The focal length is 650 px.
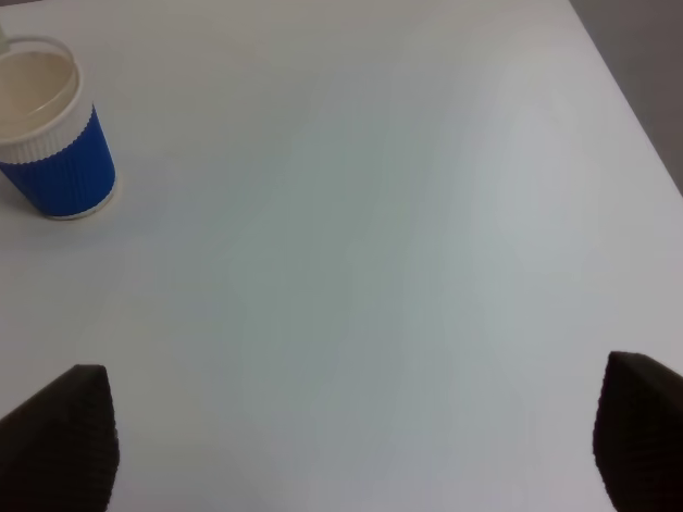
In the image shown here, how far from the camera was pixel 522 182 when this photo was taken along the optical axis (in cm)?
45.4

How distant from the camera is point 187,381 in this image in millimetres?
374

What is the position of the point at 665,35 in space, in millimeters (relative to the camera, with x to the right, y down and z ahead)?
(300, -205, 616)

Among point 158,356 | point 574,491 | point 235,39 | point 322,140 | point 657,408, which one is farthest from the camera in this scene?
point 235,39

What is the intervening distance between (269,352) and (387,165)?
6.57 inches

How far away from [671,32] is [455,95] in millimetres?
259

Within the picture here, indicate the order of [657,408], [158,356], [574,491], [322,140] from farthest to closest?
[322,140] → [158,356] → [574,491] → [657,408]

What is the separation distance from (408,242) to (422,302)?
0.046 m

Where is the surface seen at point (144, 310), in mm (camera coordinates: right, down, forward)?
(-121, 33, 404)

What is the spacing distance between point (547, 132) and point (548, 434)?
231 mm

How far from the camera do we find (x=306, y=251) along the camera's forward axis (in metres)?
0.425

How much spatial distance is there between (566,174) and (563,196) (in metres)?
0.020

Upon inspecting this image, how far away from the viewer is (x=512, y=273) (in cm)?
40.9

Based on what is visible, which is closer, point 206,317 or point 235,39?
point 206,317

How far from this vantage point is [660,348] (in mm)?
375

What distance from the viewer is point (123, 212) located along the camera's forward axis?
0.453 metres

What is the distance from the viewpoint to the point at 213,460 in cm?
34.6

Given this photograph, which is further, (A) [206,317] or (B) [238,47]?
(B) [238,47]

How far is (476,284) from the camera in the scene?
405mm

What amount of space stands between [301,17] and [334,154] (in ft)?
0.566

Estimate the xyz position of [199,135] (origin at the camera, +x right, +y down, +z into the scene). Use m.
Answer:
(-0.107, -0.091, 0.495)

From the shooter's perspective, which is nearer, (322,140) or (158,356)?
(158,356)

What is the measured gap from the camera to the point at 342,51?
549 mm
